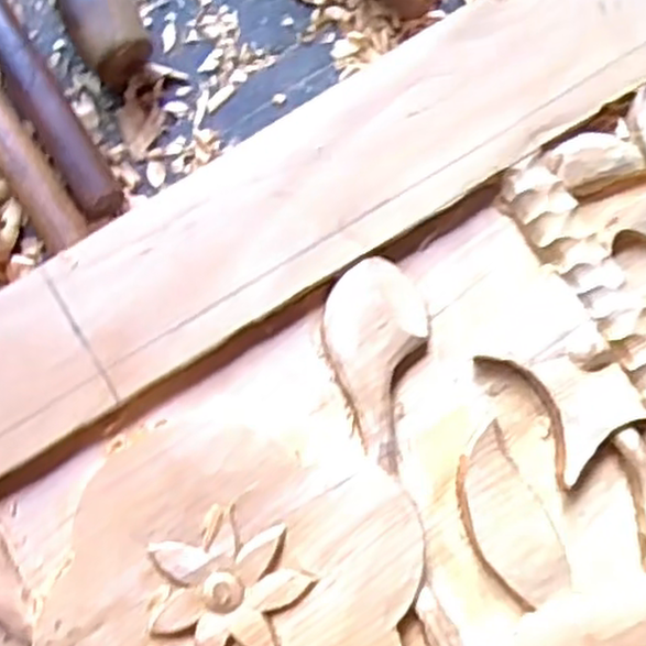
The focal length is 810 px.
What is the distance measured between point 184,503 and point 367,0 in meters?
0.20

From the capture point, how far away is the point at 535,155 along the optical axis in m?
0.26

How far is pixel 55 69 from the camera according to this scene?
0.31 meters

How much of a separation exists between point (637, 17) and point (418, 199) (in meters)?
0.09

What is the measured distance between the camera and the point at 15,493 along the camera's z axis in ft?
0.81

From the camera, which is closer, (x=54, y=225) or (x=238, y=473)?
(x=238, y=473)

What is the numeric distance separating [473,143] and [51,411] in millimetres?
154

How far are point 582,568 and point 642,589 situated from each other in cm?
1.7

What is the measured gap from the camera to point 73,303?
0.813 feet

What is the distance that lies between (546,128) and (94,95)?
170 mm

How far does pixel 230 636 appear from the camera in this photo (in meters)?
0.24

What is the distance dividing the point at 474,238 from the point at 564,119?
0.04 metres

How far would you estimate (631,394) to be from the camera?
25.4 cm

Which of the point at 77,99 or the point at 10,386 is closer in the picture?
the point at 10,386

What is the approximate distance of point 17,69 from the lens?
29.6cm

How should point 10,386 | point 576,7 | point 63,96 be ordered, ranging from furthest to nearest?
point 63,96 > point 576,7 > point 10,386

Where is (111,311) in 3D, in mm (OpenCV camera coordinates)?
(-66, -3, 249)

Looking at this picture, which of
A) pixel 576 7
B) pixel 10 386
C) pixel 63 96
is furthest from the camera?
pixel 63 96

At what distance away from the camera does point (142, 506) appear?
0.24 meters

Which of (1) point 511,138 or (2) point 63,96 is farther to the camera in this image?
(2) point 63,96

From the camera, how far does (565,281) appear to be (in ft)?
0.85

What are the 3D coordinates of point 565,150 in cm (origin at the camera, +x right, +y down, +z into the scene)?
(7.3, -5.3, 26.2)

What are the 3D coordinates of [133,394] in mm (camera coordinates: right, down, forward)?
(-59, 22, 248)
